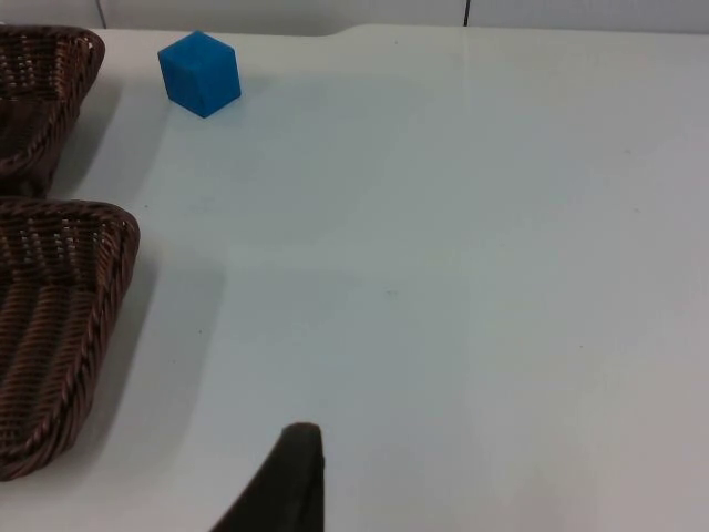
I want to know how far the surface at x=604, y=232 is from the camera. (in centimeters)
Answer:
Maybe 53.4 cm.
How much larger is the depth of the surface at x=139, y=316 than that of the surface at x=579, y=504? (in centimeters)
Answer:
Around 8.8 cm, I think.
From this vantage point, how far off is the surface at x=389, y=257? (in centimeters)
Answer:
Around 51.7 cm.
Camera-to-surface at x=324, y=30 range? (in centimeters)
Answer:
Close to 74.7 cm.
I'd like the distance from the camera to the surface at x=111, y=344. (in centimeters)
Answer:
Around 46.6 cm.
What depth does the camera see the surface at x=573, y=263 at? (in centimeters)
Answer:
51.4 cm.
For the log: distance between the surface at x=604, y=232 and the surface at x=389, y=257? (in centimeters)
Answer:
About 17.2 cm.
